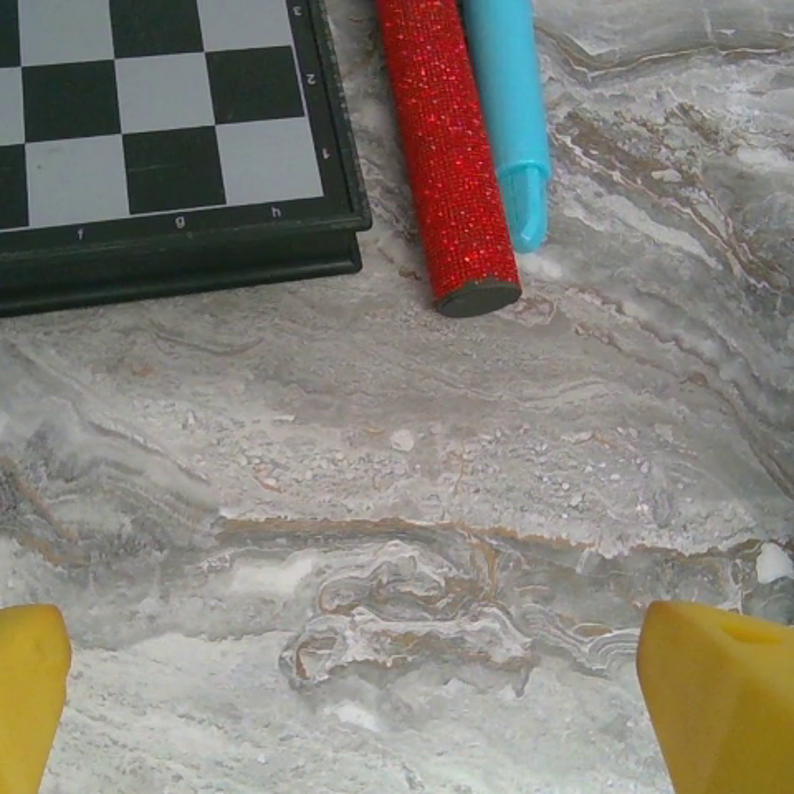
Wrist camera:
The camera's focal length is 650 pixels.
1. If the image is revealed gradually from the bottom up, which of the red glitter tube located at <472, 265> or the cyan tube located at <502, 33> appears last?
the cyan tube
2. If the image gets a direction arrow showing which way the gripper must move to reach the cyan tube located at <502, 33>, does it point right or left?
right
